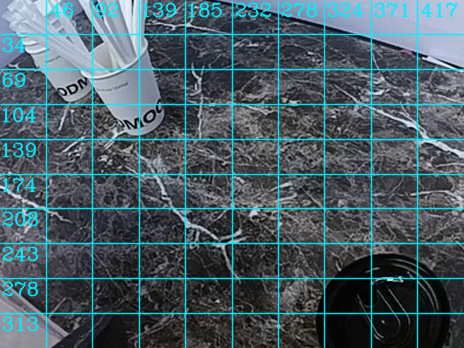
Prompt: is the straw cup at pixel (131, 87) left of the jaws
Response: yep

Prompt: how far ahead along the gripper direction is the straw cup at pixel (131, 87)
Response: 0.355 m

